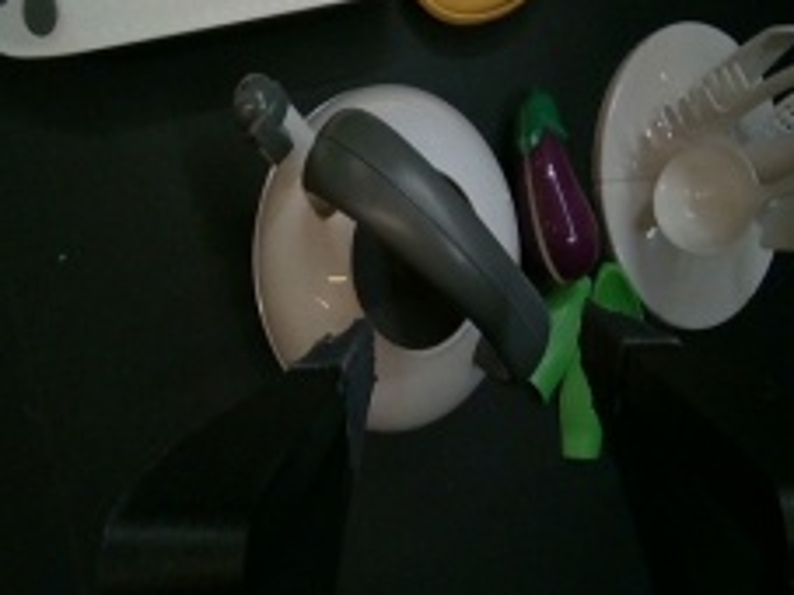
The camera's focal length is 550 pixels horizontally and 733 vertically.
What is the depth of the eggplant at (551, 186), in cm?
28.9
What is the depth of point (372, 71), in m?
0.30
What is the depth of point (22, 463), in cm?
24.9
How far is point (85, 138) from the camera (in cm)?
25.7
